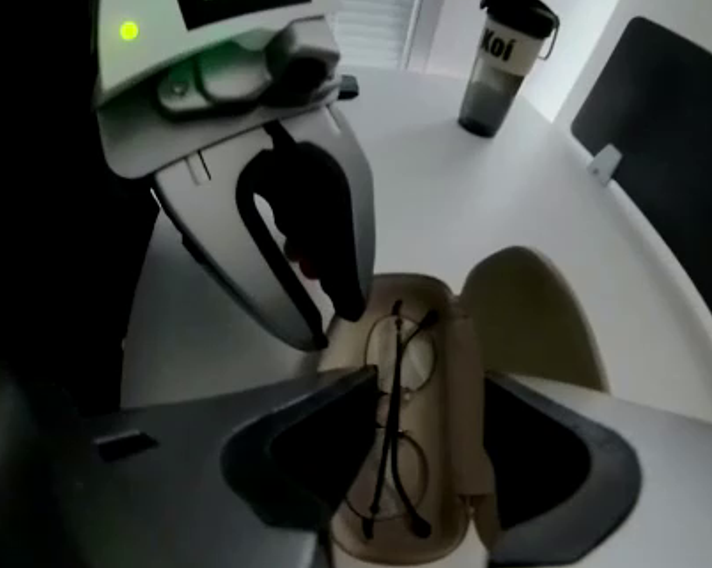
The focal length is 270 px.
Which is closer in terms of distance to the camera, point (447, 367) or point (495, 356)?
point (495, 356)

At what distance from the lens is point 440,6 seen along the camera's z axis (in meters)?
0.326

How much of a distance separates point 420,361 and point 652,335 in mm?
258

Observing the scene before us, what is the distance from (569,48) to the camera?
1.109ft

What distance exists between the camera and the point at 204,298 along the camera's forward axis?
206mm

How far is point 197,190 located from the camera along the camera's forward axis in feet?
0.378

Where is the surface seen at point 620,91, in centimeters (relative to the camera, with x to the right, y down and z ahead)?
(37.4, -27.8, 19.8)

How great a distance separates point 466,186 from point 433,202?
0.054m

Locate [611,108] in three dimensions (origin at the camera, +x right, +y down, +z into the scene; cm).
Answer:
(37.4, -26.0, 22.4)

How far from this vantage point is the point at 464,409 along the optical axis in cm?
14.1

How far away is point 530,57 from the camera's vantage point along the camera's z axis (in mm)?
200

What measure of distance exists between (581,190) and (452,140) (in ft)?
0.679

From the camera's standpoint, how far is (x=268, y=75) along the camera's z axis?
10.5cm

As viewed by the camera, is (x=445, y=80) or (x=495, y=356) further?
(x=445, y=80)

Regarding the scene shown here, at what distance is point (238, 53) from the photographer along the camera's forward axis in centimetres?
9.7

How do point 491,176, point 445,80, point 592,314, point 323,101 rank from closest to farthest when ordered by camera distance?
point 323,101
point 592,314
point 491,176
point 445,80

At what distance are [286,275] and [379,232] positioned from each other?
0.397 feet

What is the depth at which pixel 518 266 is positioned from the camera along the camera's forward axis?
0.121 m

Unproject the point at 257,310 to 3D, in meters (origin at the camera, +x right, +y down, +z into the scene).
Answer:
(-0.047, 0.013, 0.132)

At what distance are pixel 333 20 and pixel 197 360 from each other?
23.15 inches

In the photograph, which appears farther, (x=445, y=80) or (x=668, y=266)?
(x=445, y=80)

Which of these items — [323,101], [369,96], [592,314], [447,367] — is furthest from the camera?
[369,96]

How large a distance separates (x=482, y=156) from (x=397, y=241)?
0.193m
